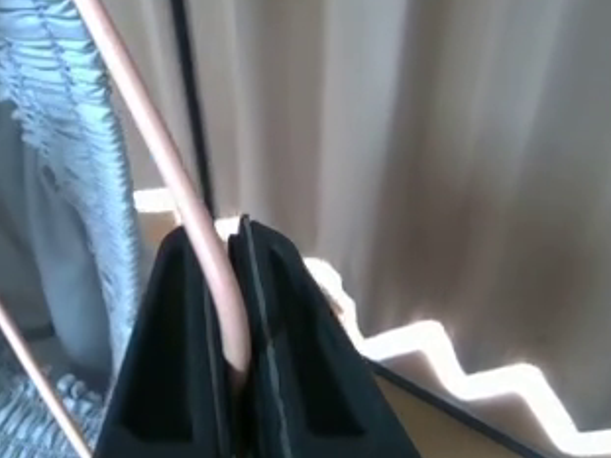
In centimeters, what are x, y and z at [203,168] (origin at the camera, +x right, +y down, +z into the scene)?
(-18.3, -10.8, 112.6)

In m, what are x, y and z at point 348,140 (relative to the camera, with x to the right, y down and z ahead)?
(0.053, -0.118, 0.894)

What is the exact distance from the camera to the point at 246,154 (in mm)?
1086

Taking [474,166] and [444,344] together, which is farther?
[444,344]

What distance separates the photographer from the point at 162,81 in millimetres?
1009

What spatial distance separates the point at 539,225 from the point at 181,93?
1.791 feet

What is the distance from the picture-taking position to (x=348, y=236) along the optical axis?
1067 millimetres

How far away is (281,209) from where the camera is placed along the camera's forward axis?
3.660 feet

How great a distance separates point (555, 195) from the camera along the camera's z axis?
2.641ft

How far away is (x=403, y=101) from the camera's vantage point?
30.91 inches

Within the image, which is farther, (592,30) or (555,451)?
(555,451)

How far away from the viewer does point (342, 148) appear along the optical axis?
2.992 feet

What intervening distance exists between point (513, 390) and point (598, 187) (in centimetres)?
42.8

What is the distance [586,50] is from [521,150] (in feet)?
0.478

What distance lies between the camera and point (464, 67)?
75.0cm

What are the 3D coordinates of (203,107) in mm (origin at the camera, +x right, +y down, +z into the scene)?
(-168, -198, 1038)

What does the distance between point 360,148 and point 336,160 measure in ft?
0.200

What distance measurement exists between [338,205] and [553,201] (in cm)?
31.3

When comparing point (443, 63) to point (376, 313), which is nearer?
point (443, 63)

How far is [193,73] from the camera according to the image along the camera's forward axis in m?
0.957

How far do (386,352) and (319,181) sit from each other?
33.3cm
